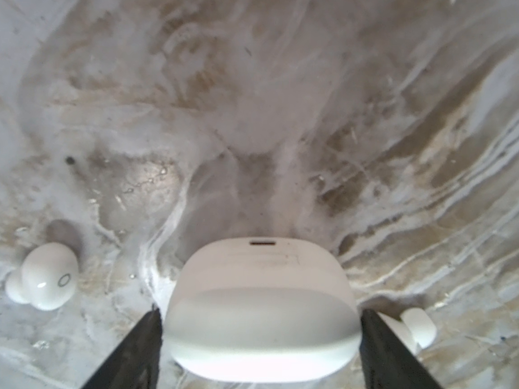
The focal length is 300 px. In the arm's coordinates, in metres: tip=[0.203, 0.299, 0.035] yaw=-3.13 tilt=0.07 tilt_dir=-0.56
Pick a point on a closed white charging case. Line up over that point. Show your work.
Closed white charging case: at (258, 308)
Where the gripper would land: (256, 326)
Gap right in the image ≈ 0.000 m
Gap up in the image ≈ 0.015 m
Image right, in the arm's axes = (cos(yaw), sin(yaw)) = (cos(-3.13), sin(-3.13)) = (-1.000, -0.012)
Image up, in the arm's axes = (-sin(yaw), cos(yaw)) = (0.012, -1.000)
Move = gap right · image right + gap up · image up = 0.000 · (-1.000, -0.012) + 0.015 · (0.012, -1.000) = (0.000, -0.015) m
Goal = tip + move = (0.203, 0.299) + (0.000, -0.015) = (0.203, 0.284) m
Distance to move = √(0.000² + (-0.015)²) = 0.015 m
Already lined up (within 0.02 m)? 0.015 < 0.02, so yes
